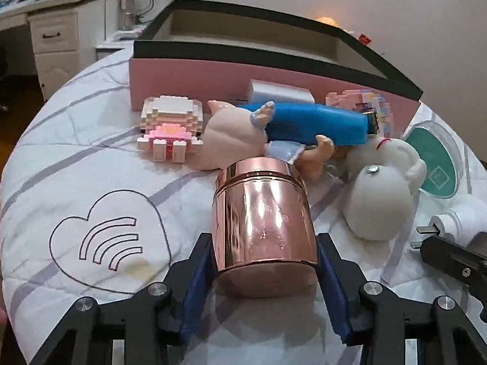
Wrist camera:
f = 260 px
The breadth of the shiny copper canister is about 43 mm.
Depth comparison of the shiny copper canister and the blue tube: the farther is the blue tube.
The object referred to as the shiny copper canister is roughly 63 mm long.
